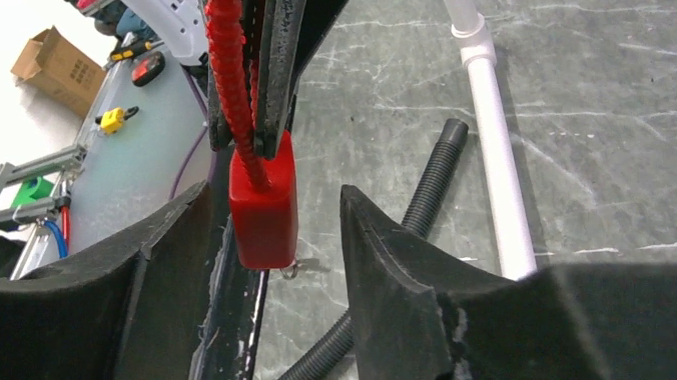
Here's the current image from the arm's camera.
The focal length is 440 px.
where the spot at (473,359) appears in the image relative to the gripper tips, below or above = below
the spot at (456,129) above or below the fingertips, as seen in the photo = above
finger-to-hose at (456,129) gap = 32 centimeters
